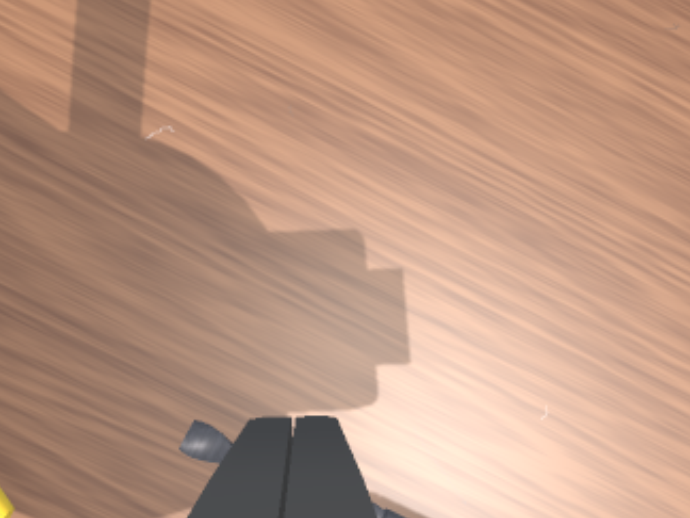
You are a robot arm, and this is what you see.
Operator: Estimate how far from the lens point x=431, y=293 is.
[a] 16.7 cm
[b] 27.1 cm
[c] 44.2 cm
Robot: a
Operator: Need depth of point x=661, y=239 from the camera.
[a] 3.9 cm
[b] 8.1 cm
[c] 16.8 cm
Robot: c
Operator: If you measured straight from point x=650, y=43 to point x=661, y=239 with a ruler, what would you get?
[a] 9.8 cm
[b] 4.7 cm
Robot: b
